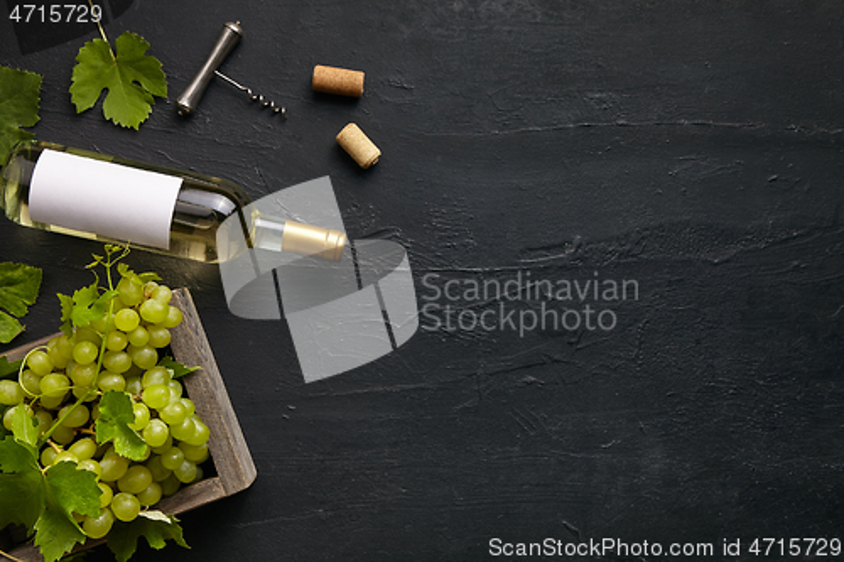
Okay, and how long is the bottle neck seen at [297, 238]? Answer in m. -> 0.078 m.
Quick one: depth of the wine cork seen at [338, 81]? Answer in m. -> 0.756 m.
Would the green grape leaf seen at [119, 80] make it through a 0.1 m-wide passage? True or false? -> True.
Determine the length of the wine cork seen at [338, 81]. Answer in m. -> 0.044 m.
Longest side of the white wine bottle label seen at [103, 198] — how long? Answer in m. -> 0.117 m.
